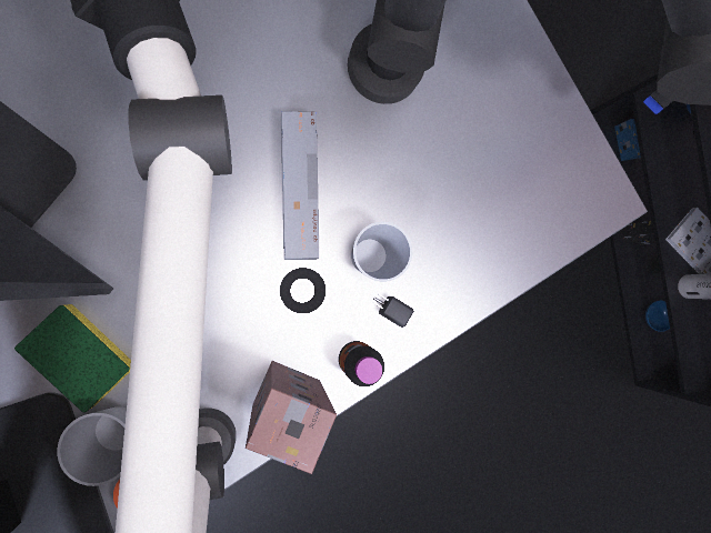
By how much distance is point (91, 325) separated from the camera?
2.170 feet

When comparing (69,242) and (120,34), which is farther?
(69,242)

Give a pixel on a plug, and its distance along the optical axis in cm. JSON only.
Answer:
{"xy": [394, 310], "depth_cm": 70.3}

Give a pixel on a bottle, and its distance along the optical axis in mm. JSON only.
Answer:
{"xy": [361, 363], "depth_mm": 621}

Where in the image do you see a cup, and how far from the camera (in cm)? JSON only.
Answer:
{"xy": [93, 446], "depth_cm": 65.2}

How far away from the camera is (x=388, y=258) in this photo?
718 millimetres

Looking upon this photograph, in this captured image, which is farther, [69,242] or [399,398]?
[399,398]

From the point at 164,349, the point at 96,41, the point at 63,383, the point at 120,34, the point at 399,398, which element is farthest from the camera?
the point at 399,398

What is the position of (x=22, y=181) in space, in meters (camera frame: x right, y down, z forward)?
(-0.406, -0.104, 0.658)

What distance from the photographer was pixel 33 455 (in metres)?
0.649

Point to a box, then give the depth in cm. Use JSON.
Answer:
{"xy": [290, 418], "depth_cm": 51.6}

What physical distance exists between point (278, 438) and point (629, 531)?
5.323 ft

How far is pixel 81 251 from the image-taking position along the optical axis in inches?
26.56

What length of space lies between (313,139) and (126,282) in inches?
11.76

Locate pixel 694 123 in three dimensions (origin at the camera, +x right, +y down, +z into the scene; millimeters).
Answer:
(821, -345, 1304)

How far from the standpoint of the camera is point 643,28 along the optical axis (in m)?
1.740

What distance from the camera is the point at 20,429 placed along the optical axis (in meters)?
0.648

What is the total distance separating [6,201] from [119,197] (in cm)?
12.8

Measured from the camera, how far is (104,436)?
2.190 ft

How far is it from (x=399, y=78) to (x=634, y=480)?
5.134 ft

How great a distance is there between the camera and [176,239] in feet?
1.119
